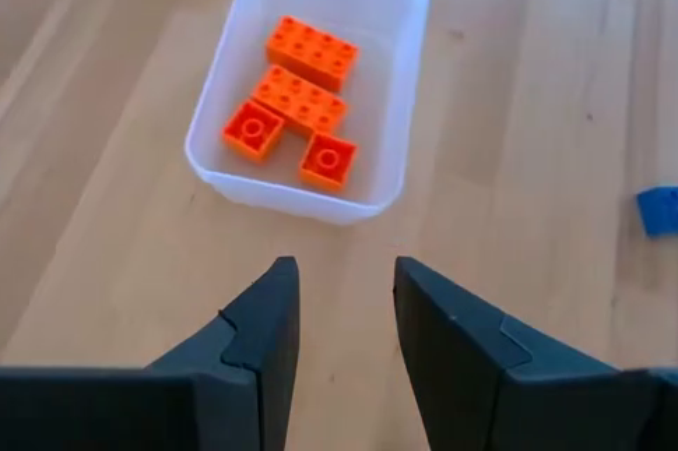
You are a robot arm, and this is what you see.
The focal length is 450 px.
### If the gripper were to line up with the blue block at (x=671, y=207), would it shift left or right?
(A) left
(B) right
B

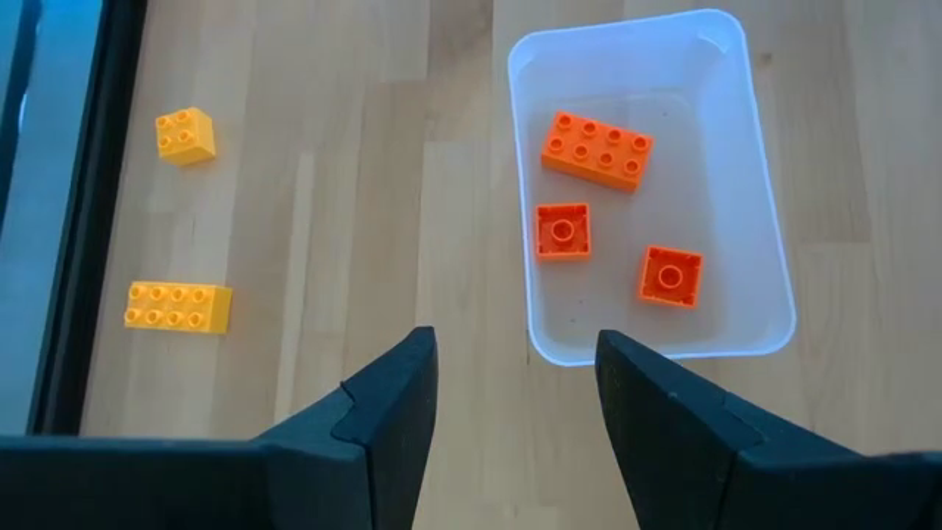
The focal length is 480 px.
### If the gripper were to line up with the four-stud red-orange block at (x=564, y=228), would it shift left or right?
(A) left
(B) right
B

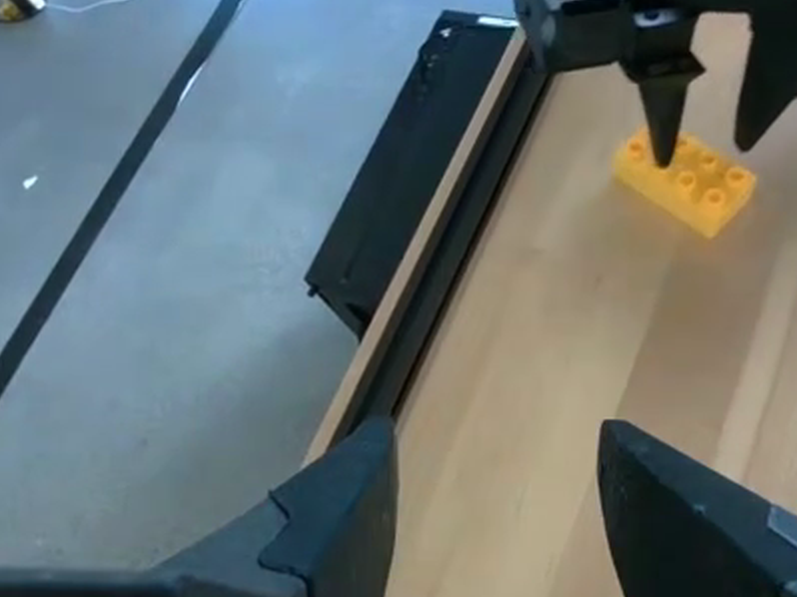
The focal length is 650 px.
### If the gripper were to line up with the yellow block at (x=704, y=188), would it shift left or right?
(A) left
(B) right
B

